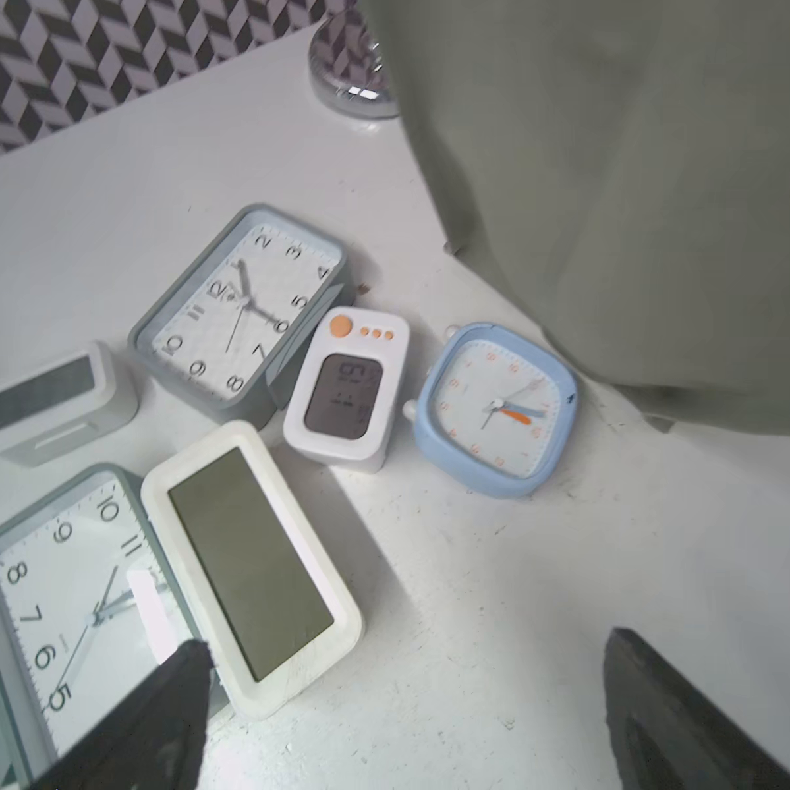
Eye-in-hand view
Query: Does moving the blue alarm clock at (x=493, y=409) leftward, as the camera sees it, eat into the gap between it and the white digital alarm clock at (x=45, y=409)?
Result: Yes
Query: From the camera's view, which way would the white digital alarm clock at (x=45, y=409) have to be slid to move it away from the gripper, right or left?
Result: Left
